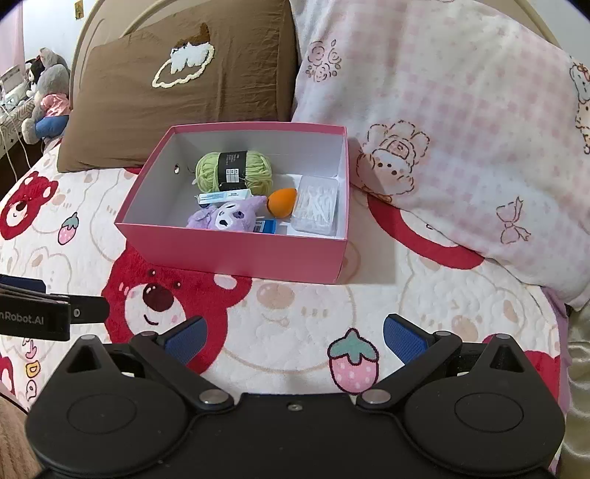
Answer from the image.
The estimated depth of the point at [457, 292] from the camera is 33.5 cm.
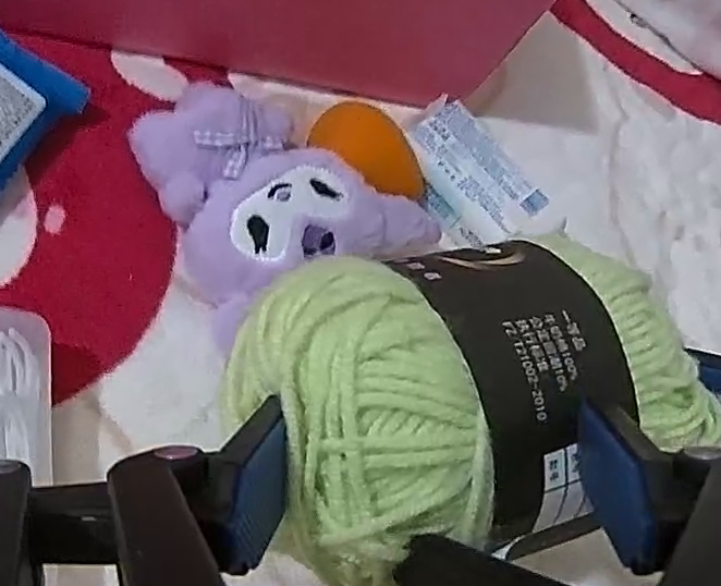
The estimated depth of the point at [168, 234] from the camera is 29.8 cm.
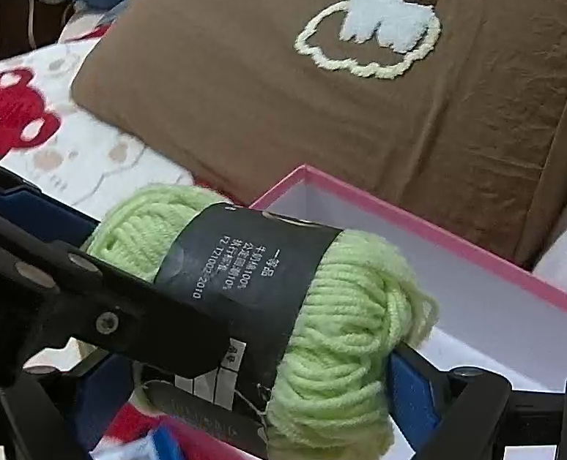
The estimated depth of the point at [228, 163] from the camera is 53.3 cm.
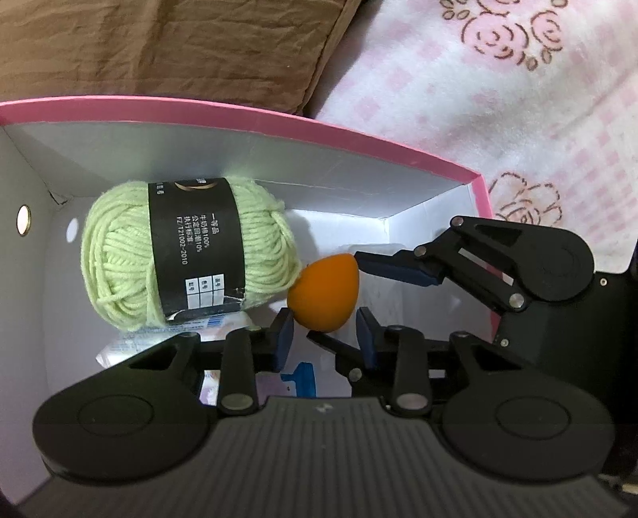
The estimated depth of the point at [442, 276] from the camera is 14.4 cm.
